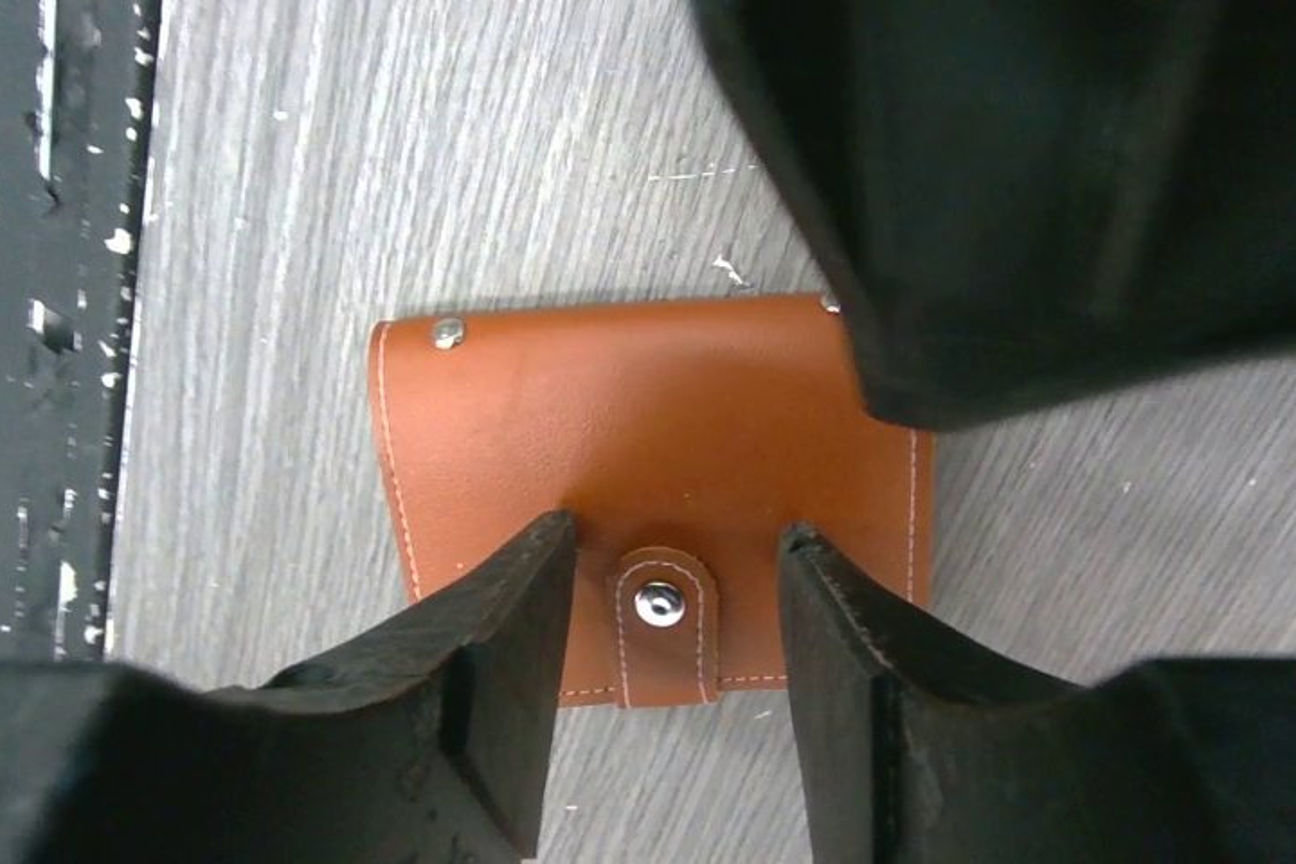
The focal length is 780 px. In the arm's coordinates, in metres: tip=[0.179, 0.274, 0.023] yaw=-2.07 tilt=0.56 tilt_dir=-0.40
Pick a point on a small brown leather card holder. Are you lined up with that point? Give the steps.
Small brown leather card holder: pixel (666, 418)
Spot straight below the gripper: (672, 532)
Gap right in the picture ~ -0.001 m
Gap up in the picture ~ 0.022 m
Picture right, in the arm's axes = (cos(yaw), sin(yaw)) = (cos(-2.07), sin(-2.07)) = (-0.479, -0.878)
Picture up, in the arm's axes = (-sin(yaw), cos(yaw)) = (0.878, -0.479)
Move = gap right * picture right + gap up * picture up = -0.001 * (-0.479, -0.878) + 0.022 * (0.878, -0.479) = (0.020, -0.010) m
New position = tip + move = (0.179, 0.274) + (0.020, -0.010) = (0.199, 0.264) m
Length of the move = sqrt(0.020**2 + (-0.010)**2) = 0.022 m
Lined up (within 0.02 m)? 0.022 >= 0.02, so no
